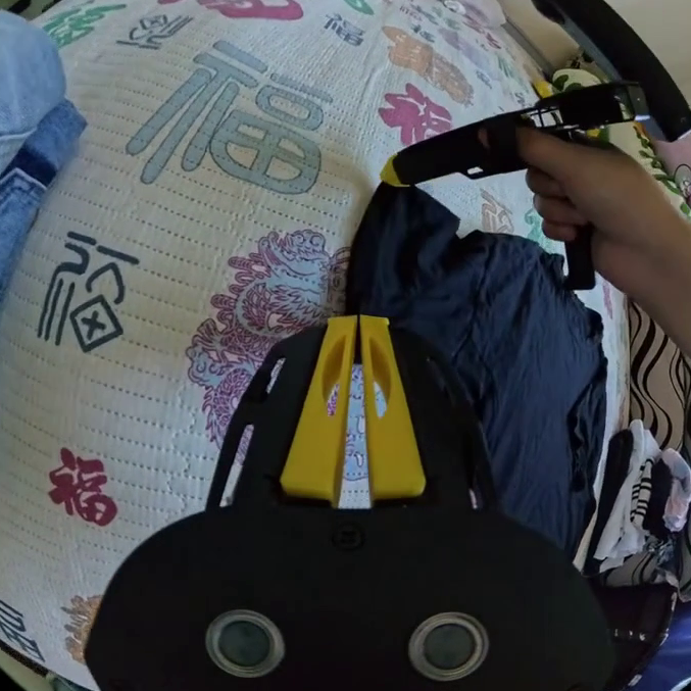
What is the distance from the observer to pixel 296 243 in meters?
0.17

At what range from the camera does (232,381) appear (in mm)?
149

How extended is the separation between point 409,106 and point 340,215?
0.18 m

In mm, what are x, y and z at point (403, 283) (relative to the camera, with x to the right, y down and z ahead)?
(41, -44, 198)

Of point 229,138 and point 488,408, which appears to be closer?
point 229,138

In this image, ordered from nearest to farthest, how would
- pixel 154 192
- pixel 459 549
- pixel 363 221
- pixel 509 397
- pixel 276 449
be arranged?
1. pixel 459 549
2. pixel 276 449
3. pixel 154 192
4. pixel 363 221
5. pixel 509 397

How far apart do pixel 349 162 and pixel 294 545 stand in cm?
23.1

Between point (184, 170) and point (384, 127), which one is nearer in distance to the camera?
point (184, 170)

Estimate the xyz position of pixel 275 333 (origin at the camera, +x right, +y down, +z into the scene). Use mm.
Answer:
(-40, -7, 162)

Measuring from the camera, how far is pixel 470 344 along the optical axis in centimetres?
22.6

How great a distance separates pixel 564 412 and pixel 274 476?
39.7 cm

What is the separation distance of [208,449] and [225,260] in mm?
104

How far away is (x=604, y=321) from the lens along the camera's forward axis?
47.1 cm

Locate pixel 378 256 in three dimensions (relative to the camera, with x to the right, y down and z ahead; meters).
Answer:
(0.022, -0.061, 0.190)

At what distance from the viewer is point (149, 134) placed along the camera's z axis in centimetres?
12.5

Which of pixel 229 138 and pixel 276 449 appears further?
pixel 229 138

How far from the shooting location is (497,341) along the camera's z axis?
0.793ft

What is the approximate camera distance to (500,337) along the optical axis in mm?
244

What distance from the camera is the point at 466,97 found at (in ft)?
0.97

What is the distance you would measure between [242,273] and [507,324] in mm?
237

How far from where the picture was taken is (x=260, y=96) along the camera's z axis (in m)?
0.16

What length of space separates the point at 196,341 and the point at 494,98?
591mm

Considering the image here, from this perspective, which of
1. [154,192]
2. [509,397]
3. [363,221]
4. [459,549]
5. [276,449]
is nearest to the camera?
[459,549]
